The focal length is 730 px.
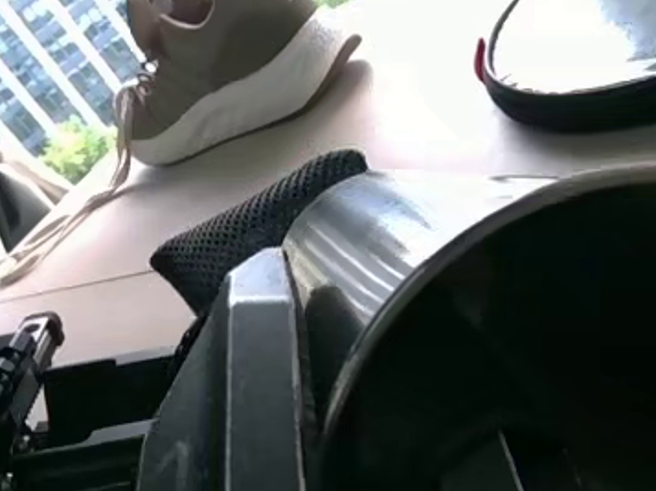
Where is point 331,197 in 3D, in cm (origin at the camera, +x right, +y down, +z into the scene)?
(0.0, -0.7, 10.6)

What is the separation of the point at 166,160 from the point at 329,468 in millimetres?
523

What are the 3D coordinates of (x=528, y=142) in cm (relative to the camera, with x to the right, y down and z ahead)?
(7.7, -4.0, 29.6)

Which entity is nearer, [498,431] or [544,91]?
[498,431]

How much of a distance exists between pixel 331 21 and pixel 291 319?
1.401 ft

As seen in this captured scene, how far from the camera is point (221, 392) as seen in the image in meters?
0.063

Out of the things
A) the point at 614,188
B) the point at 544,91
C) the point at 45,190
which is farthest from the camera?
the point at 45,190

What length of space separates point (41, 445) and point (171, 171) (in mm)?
399

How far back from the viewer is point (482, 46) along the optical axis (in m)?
0.349

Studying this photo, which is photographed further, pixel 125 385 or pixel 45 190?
pixel 45 190

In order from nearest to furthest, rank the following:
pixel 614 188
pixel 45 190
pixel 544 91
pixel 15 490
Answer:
pixel 614 188
pixel 15 490
pixel 544 91
pixel 45 190

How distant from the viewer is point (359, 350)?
0.216 ft

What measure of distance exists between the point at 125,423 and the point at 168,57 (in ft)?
1.294

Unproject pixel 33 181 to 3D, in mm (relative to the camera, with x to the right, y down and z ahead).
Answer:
(-377, -82, 899)

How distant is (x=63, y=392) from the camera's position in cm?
18.1

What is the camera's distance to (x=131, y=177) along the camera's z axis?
2.018 ft

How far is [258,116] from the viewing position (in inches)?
19.40

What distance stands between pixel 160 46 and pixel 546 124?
31.8cm

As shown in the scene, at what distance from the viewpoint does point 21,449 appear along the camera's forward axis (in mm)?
162

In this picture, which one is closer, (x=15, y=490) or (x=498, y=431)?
(x=498, y=431)

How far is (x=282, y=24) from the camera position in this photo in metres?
0.464

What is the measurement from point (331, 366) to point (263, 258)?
2.3 cm

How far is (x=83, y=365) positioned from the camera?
7.19 inches
